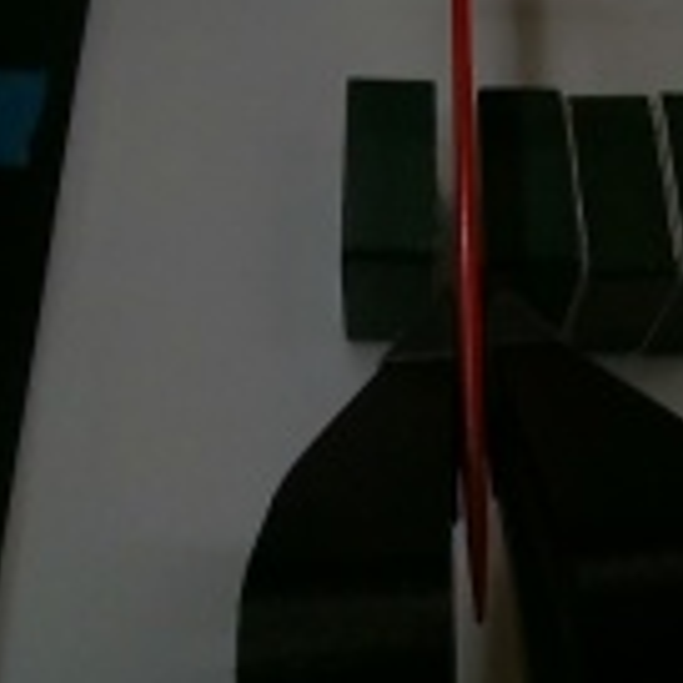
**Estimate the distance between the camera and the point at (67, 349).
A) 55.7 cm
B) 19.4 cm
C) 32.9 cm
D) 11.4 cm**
B)

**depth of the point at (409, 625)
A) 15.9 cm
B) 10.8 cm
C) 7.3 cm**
C)

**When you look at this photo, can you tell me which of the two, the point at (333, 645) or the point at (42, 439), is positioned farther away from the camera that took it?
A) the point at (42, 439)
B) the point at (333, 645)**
A)

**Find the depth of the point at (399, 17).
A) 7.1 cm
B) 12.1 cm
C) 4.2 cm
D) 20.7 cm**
D)

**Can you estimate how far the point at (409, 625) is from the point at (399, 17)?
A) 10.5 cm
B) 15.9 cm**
B)

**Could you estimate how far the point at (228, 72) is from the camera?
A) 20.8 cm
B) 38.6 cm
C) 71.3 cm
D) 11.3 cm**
A)

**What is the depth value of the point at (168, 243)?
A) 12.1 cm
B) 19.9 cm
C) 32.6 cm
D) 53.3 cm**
B)

